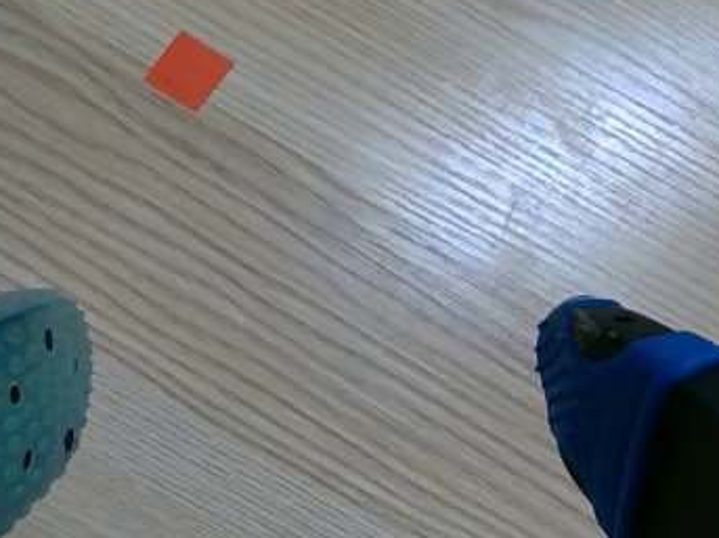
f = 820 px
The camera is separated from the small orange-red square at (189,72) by 25.3cm.
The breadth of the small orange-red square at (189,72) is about 1.9cm.
